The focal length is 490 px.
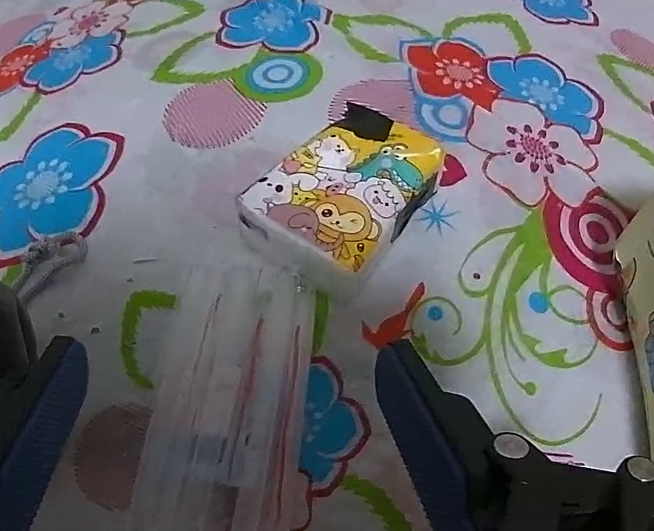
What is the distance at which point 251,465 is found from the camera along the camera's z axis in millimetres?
127

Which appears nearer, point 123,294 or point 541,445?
point 541,445

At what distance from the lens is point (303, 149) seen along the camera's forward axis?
0.183m

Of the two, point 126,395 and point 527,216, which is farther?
point 527,216

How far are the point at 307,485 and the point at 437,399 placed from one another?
6.6 cm

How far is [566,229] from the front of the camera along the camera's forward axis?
0.192m

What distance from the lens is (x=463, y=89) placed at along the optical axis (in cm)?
24.2

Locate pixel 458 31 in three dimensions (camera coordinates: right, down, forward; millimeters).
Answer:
(88, -142, 277)

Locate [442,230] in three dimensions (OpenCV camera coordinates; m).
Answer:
(0.046, -0.013, 0.192)

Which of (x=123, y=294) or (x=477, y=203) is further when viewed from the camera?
(x=477, y=203)

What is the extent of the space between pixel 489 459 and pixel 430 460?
1.3cm

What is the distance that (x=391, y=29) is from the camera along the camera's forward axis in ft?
0.910

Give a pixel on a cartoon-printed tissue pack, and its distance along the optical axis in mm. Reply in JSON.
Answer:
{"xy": [338, 198], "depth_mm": 168}

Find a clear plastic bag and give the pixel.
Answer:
(226, 414)

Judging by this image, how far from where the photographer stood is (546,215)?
0.196m

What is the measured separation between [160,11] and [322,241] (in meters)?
0.254

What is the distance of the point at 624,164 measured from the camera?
21.3 centimetres

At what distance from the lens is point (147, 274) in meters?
0.181
